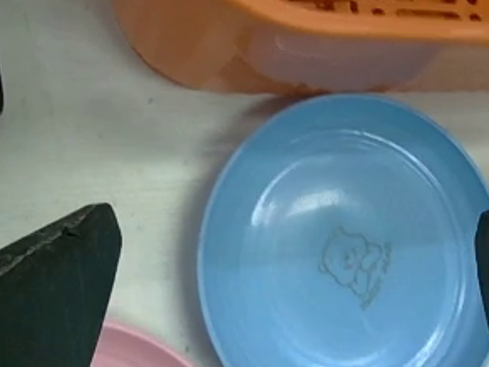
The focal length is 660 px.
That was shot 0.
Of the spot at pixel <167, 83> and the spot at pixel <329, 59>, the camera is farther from the spot at pixel <167, 83>.
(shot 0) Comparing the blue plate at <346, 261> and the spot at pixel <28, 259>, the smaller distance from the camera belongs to the spot at pixel <28, 259>.
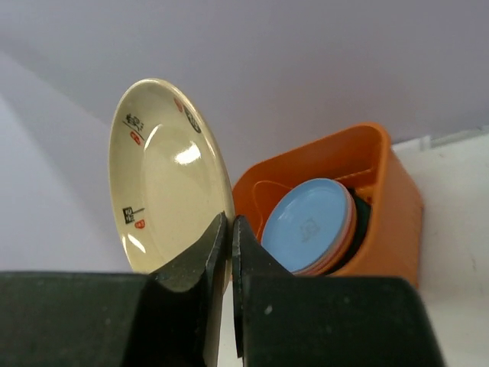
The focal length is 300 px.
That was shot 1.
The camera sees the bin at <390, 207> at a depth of 39.0 centimeters.
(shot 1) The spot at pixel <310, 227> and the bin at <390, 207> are 18.9 centimeters apart.
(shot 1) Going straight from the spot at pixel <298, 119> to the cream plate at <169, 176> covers 52.6 centimeters.
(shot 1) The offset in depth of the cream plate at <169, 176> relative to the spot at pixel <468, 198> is -24.9 centimeters.
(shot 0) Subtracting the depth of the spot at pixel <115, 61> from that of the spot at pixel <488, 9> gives 6.8 centimeters.
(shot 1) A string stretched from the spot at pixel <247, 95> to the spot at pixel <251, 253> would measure 62.1 centimeters.
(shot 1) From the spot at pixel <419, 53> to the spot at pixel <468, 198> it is 23.7 centimeters.
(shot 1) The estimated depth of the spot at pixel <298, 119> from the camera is 68.0 centimeters.
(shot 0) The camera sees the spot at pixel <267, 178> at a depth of 38.1 centimeters.
